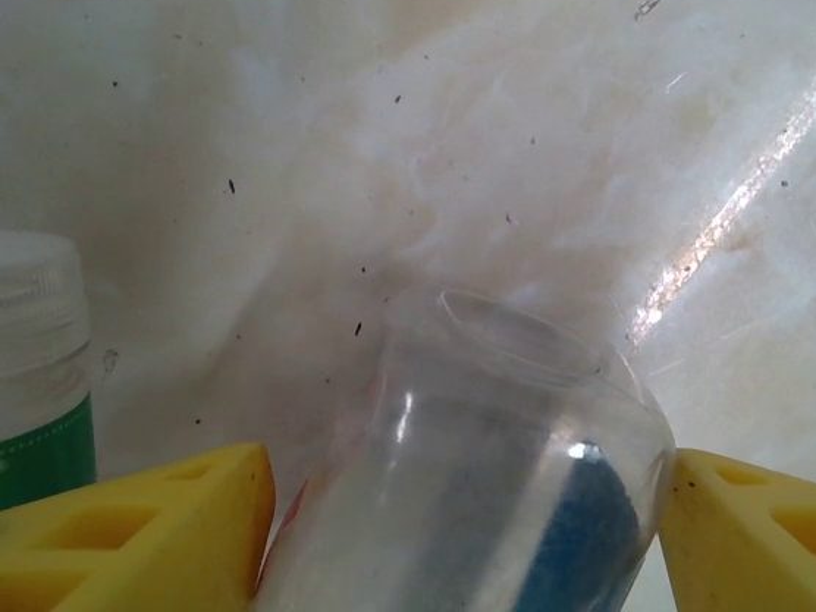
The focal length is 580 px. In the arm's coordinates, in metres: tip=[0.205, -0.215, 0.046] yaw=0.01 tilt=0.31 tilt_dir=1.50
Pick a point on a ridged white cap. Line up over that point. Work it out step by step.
Ridged white cap: at (37, 333)
Spot straight below the gripper: (464, 475)
Error right in the image ≈ -0.068 m
Error up in the image ≈ 0.023 m
Image right, in the arm's axes = (cos(yaw), sin(yaw)) = (cos(0.01), sin(0.01)) = (1.000, 0.010)
Image up, in the arm's axes = (-sin(yaw), cos(yaw)) = (-0.010, 1.000)
Move = error right * image right + error up * image up = -0.068 * (1.000, 0.010) + 0.023 * (-0.010, 1.000) = (-0.068, 0.022) m
Target = tip + move = (0.205, -0.215) + (-0.068, 0.022) = (0.137, -0.193) m
Length of the move = sqrt((-0.068)^2 + 0.022^2) = 0.071 m
Lined up before moving (within 0.02 m)? 0.071 >= 0.02, so no
